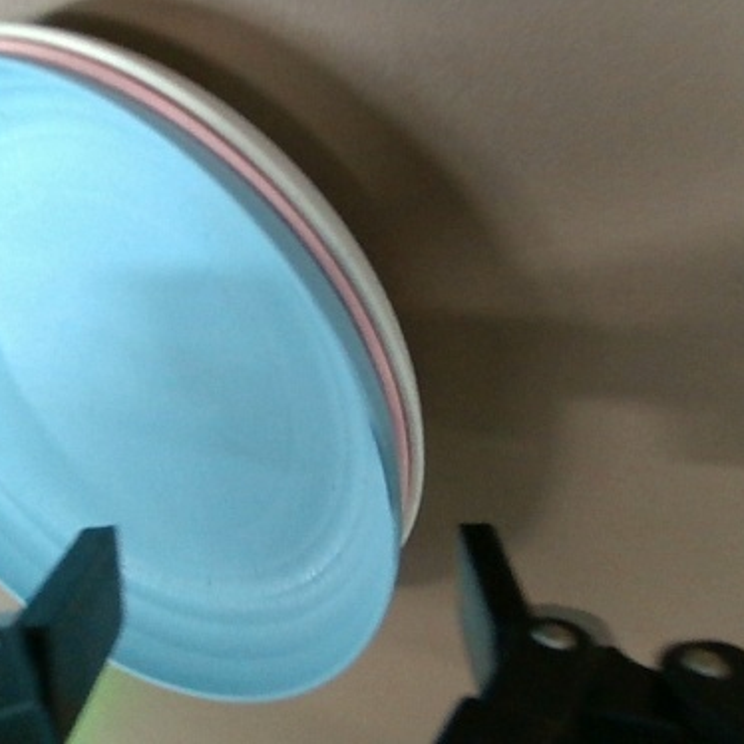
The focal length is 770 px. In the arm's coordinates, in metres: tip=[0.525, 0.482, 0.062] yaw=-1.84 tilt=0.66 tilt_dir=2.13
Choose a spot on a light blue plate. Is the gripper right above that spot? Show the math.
Light blue plate: pixel (86, 335)
Where the gripper would land: (371, 427)
Offset right in the image ≈ -0.097 m
Offset up in the image ≈ -0.006 m (measured in the arm's xy plane; from this camera angle, the point appears above the landing spot)
Image right, in the arm's axes = (cos(yaw), sin(yaw)) = (cos(-1.84), sin(-1.84)) = (-0.266, -0.964)
Image up, in the arm's axes = (-sin(yaw), cos(yaw)) = (0.964, -0.266)
Move = offset right × image right + offset up × image up = -0.097 × (-0.266, -0.964) + (-0.006) × (0.964, -0.266) = (0.020, 0.095) m
Goal = tip + move = (0.525, 0.482) + (0.020, 0.095) = (0.545, 0.577) m
Length of the move = √(0.020² + 0.095²) = 0.097 m
Lined up (within 0.02 m)? 0.097 ≥ 0.02, so no
